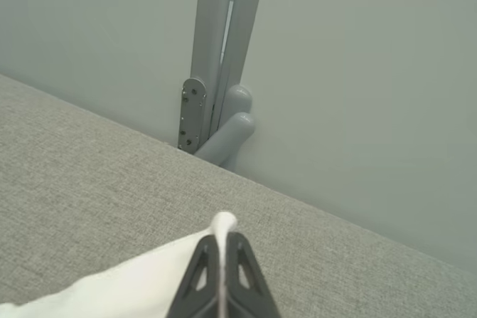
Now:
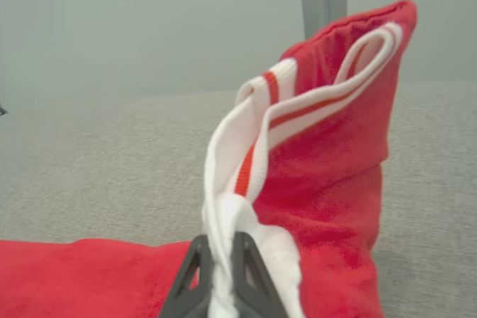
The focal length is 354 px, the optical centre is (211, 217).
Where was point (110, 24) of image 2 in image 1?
out of view
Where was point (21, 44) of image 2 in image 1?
out of view
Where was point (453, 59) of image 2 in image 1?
[354, 124]
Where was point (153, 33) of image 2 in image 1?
out of view
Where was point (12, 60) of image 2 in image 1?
out of view
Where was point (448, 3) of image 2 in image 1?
[371, 57]
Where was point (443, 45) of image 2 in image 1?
[348, 104]
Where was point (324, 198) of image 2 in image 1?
out of view
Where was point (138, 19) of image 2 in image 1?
out of view
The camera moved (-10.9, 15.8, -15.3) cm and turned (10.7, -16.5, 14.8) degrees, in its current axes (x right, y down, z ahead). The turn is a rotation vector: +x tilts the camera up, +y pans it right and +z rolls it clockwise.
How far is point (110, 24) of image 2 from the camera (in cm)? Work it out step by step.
Match in image 1: out of view, so can't triangulate
Depth by eye ≈ 75.4 cm
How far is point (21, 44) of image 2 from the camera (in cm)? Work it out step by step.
Match in image 1: out of view, so can't triangulate
Depth by eye ≈ 88.9 cm
